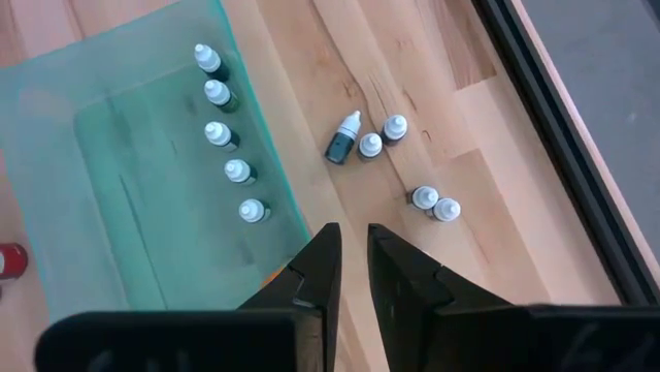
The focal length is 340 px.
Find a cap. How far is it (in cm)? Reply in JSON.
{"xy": [219, 94], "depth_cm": 27.0}
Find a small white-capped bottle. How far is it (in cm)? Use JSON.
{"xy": [221, 135], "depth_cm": 26.5}
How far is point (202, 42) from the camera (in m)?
0.31
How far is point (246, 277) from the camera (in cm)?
29.0
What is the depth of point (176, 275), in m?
0.29
